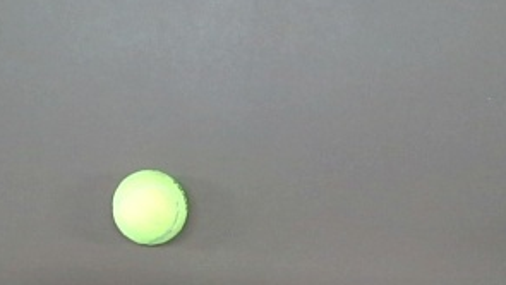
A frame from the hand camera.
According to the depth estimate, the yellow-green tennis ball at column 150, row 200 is five hundred sixty-four millimetres from the camera.
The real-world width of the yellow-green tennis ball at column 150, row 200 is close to sixty-four millimetres.
